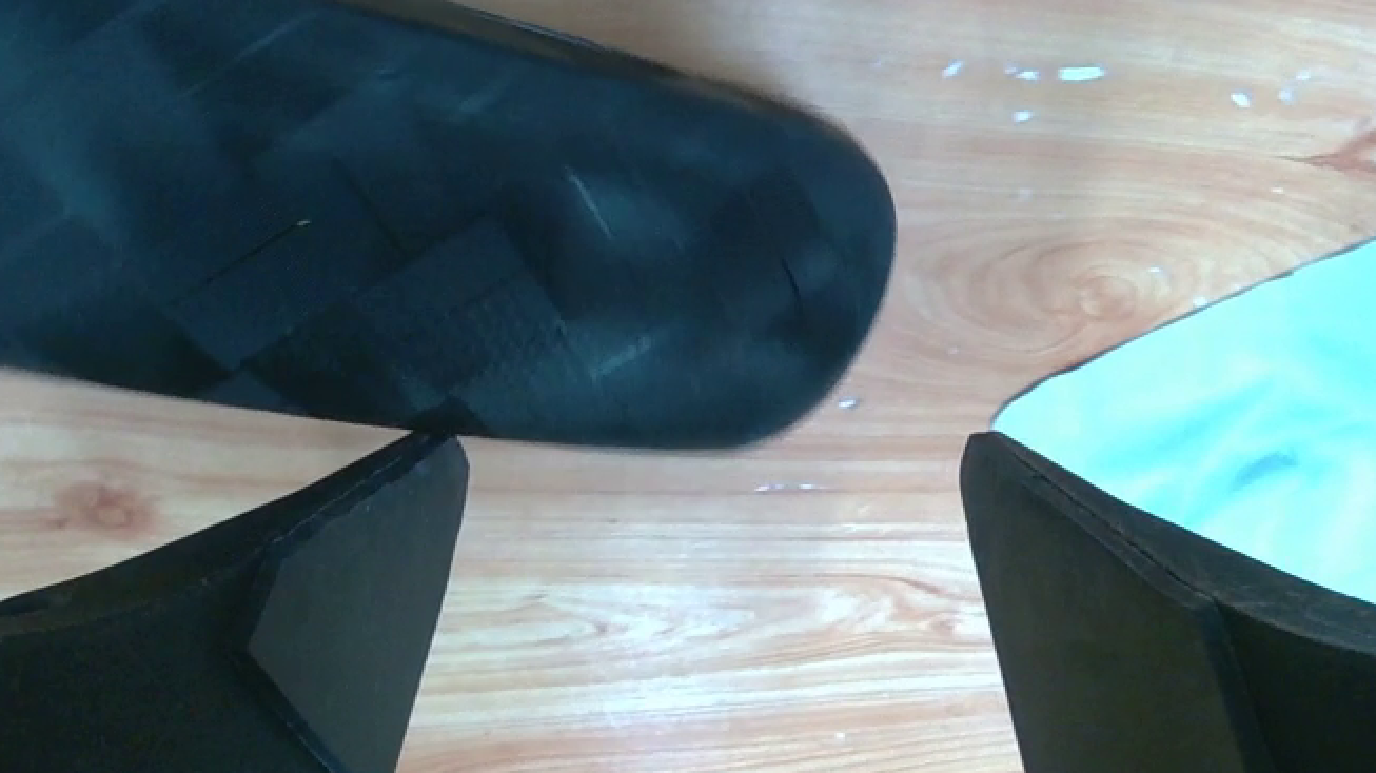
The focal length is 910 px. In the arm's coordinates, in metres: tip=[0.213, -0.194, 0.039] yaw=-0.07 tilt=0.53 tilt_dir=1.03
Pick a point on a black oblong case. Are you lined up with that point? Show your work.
Black oblong case: at (329, 215)
Where the gripper would land: (691, 409)
Error right in the image ≈ -0.054 m
Error up in the image ≈ 0.038 m
Image right, in the arm's axes = (cos(yaw), sin(yaw)) = (cos(-0.07), sin(-0.07)) = (0.998, -0.070)
Image up, in the arm's axes = (-sin(yaw), cos(yaw)) = (0.070, 0.998)
Move = error right × image right + error up × image up = -0.054 × (0.998, -0.070) + 0.038 × (0.070, 0.998) = (-0.051, 0.042) m
New position = tip + move = (0.213, -0.194) + (-0.051, 0.042) = (0.162, -0.152) m
Distance to move = √((-0.051)² + 0.042²) = 0.066 m
Lined up (within 0.02 m)? 0.066 ≥ 0.02, so no
